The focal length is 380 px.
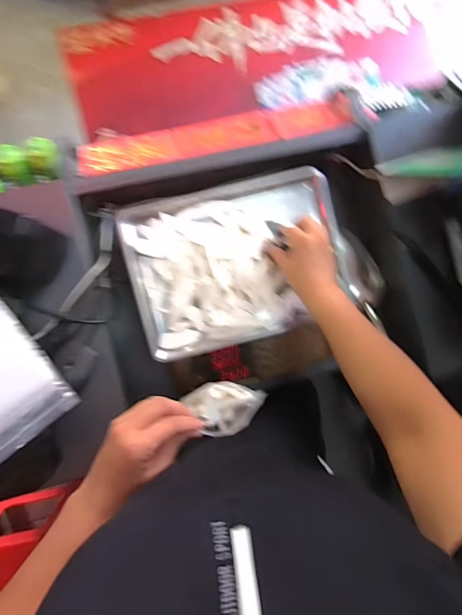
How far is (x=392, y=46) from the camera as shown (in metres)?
1.85

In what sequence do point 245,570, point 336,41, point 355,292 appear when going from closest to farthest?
1. point 245,570
2. point 355,292
3. point 336,41

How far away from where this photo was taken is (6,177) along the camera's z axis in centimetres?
68.8

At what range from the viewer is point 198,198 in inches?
25.59

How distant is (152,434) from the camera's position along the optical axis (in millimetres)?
385

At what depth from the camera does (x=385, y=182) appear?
66.7 cm

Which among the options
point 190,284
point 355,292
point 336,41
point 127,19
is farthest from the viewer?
point 336,41

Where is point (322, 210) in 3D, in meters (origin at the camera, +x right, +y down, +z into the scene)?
(0.161, -0.169, 0.659)

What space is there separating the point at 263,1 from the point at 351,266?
5.035 feet

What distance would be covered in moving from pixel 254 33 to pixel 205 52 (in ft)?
0.83

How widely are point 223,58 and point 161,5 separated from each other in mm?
318

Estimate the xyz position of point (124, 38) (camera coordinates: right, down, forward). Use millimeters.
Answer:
(-443, -1113, 1558)

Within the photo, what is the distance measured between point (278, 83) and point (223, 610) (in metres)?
1.92

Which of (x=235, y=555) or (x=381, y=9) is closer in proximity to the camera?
(x=235, y=555)

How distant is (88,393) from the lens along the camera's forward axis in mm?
622

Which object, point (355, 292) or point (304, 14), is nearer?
point (355, 292)

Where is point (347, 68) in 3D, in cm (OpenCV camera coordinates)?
(55.9, -115.0, 180.6)

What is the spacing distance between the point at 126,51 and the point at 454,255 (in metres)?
1.56

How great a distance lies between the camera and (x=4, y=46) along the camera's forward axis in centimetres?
152.2

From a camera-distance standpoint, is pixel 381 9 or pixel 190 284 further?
pixel 381 9

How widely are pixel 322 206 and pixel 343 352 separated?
11.33 inches

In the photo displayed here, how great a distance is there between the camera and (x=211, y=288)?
2.064 ft

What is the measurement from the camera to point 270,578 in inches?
8.70
